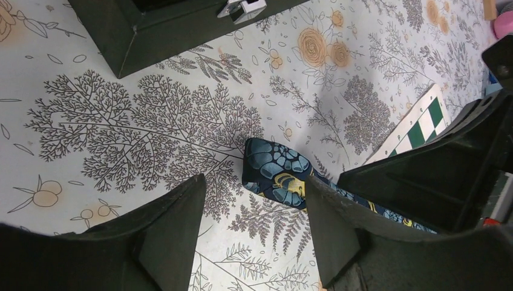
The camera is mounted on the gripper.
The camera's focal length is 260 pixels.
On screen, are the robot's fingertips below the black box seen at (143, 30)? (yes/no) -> yes
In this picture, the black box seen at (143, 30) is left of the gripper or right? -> left
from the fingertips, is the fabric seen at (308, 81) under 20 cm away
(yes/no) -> yes
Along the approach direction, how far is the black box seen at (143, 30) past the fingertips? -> approx. 2.4 cm
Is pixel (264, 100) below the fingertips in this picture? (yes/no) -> no
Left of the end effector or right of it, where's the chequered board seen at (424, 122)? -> right
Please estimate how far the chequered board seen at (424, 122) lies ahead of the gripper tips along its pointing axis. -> approx. 19.2 cm
